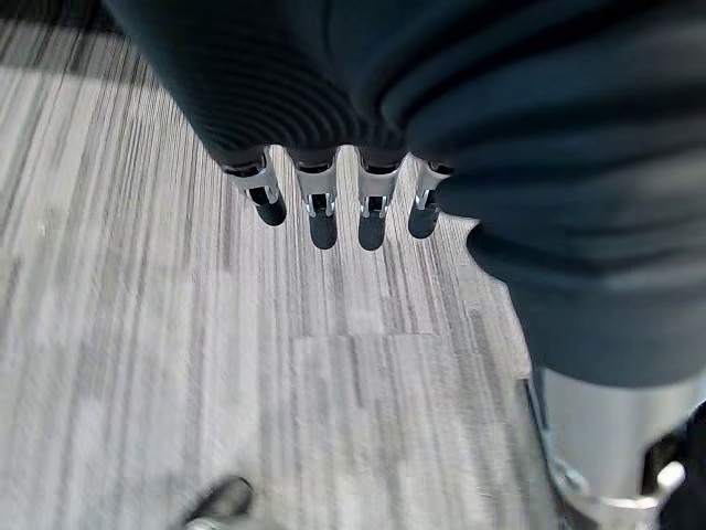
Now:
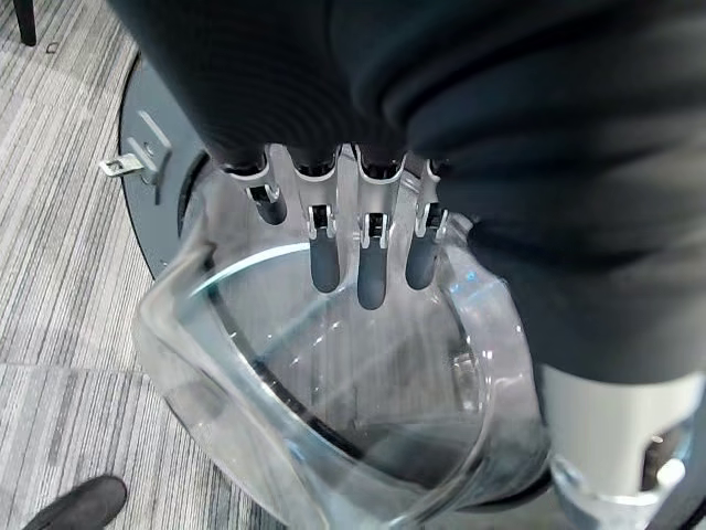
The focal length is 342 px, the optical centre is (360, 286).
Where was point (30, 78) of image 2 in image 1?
hidden
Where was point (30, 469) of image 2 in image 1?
[350, 414]
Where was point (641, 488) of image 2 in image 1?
on the gripper
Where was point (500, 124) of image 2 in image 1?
on the gripper
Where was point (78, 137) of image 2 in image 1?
hidden
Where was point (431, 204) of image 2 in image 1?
on the gripper
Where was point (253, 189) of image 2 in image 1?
on the gripper
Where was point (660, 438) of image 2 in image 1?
on the gripper
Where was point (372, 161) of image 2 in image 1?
on the gripper
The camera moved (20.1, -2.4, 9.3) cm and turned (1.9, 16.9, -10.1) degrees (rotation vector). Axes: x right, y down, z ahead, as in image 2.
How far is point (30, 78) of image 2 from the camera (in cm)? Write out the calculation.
Same point in image 1: hidden, so can't triangulate
Depth ≈ 54.1 cm
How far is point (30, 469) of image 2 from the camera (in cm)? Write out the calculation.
Same point in image 1: (350, 414)
Lens distortion: small
Without the rotation = (350, 414) rotated by (-1.9, -16.9, 10.1) degrees = (219, 423)
Disparity in x = 219 - 30 = 189 px
Pixels from centre = 219 - 360 = -141 px
Depth = (focal length · move right - pixels from centre · move ahead) / disparity = (342 · 20.1 - (-141) · 9.3) / 189 = (6874.2 - (-1311.3)) / 189 = 8185.5 / 189 = 43.3 cm
